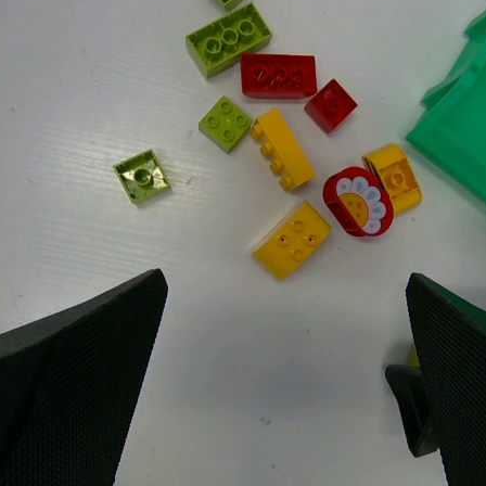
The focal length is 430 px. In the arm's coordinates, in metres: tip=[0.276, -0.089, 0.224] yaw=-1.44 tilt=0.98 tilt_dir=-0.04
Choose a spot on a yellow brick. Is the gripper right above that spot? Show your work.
Yellow brick: pixel (292, 165)
Going straight down, the gripper lands at: (230, 268)
Gap right in the image ≈ 0.043 m
Gap up in the image ≈ 0.082 m
Image right, in the arm's axes = (cos(yaw), sin(yaw)) = (cos(-1.44), sin(-1.44)) = (0.130, -0.991)
Image up, in the arm's axes = (-sin(yaw), cos(yaw)) = (0.991, 0.130)
Move = gap right × image right + gap up × image up = 0.043 × (0.130, -0.991) + 0.082 × (0.991, 0.130) = (0.087, -0.032) m
New position = tip + move = (0.276, -0.089) + (0.087, -0.032) = (0.363, -0.121) m
Length of the move = √(0.087² + (-0.032)²) = 0.093 m
Lined up (within 0.02 m)? 0.093 ≥ 0.02, so no
